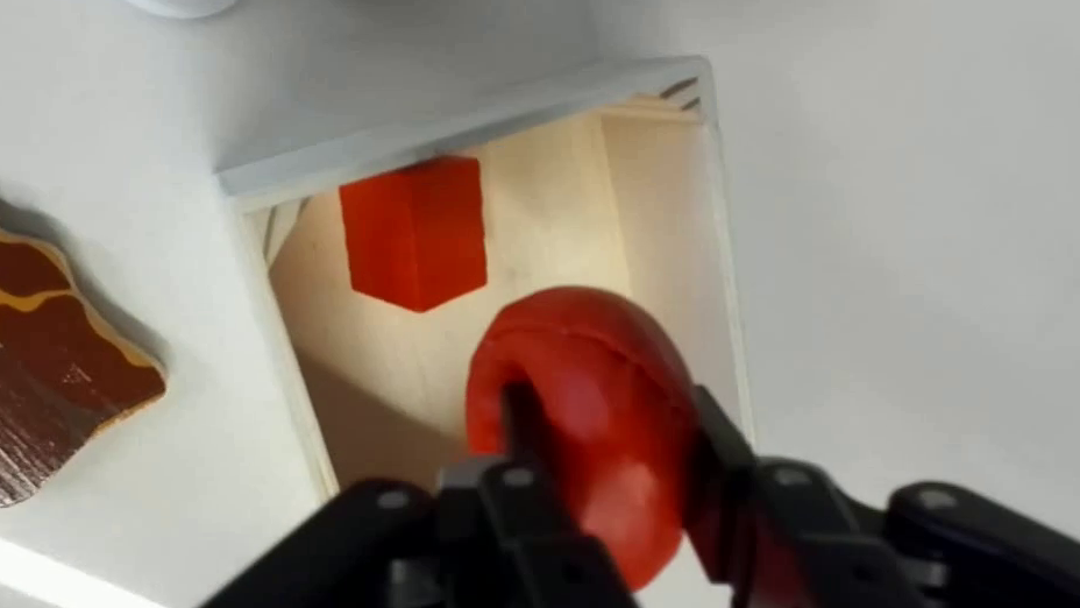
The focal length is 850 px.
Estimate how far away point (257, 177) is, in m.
0.225
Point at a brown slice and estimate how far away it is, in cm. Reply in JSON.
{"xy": [23, 374], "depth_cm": 24.4}
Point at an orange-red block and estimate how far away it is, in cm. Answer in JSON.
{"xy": [411, 209], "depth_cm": 24.1}
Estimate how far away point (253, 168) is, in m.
0.247
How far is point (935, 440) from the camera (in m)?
0.390
